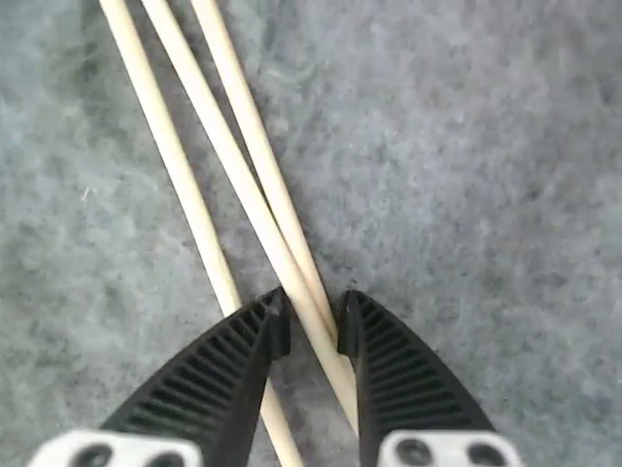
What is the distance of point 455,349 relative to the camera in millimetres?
120

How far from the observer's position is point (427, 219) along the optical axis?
4.60 inches

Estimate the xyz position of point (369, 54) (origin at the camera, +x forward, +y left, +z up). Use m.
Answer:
(0.113, -0.013, 0.046)

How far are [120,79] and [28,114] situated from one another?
2.6cm

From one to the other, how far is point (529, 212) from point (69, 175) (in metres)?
0.122

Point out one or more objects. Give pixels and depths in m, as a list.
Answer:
- loose chopsticks [228, 161]: 0.111 m

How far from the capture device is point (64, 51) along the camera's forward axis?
0.113 m

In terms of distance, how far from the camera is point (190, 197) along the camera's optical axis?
11.3 centimetres

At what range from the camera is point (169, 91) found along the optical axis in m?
0.114

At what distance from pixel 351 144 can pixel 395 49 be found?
0.026m

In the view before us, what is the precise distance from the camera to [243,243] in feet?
0.385

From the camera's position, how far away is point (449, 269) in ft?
0.388

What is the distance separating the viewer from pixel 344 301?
11.8cm

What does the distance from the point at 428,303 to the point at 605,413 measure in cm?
5.9

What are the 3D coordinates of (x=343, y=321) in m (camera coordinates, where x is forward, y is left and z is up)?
(0.111, -0.006, -0.022)
